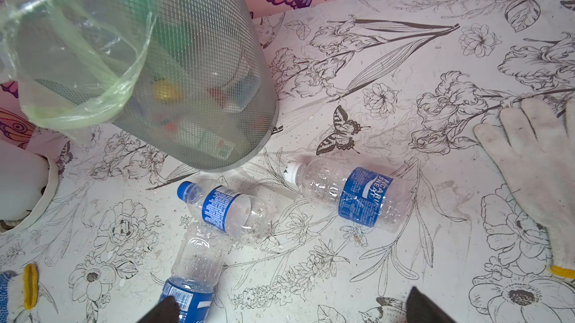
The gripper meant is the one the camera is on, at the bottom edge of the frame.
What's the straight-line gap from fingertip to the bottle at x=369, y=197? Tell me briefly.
That's about 199 millimetres.
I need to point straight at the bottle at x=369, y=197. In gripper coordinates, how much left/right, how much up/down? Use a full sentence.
It's 87 millimetres to the right and 53 millimetres down in the gripper's frame.
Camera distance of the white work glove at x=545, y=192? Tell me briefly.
Maybe 280 millimetres.
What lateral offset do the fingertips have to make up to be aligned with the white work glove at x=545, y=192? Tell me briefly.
Approximately 300 millimetres to the right.
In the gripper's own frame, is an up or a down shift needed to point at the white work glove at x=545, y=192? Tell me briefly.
You'd move down.
